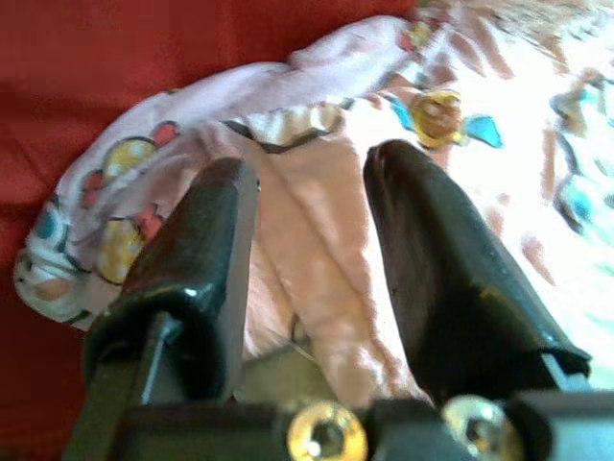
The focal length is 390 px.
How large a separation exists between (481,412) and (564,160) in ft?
1.331

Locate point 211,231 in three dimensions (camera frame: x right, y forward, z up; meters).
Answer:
(-0.016, 0.065, -0.001)

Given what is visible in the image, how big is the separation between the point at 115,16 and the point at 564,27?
0.620 m

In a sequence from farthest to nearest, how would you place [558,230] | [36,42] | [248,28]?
[248,28] → [558,230] → [36,42]

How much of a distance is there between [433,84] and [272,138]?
0.266m

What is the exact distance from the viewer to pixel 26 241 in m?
0.413

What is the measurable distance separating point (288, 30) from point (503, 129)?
0.944ft

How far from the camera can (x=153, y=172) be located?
40.2 cm

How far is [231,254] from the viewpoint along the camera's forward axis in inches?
2.58

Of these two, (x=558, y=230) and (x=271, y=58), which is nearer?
(x=558, y=230)

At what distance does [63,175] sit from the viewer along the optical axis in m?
0.386

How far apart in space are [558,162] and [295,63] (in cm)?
30.7

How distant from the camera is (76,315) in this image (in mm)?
423

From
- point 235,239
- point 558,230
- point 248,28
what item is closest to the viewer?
point 235,239

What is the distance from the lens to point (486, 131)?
386 mm

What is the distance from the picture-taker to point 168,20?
0.366 m

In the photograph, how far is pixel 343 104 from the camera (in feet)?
1.082

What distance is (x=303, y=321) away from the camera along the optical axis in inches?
12.61

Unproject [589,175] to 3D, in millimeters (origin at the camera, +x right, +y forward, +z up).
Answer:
(280, 372, 53)

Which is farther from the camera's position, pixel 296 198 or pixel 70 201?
pixel 70 201

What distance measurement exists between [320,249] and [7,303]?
1.225 feet

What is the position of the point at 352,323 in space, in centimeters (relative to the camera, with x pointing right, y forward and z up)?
(3.7, 30.2, -7.4)

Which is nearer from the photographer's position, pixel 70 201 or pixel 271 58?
pixel 70 201
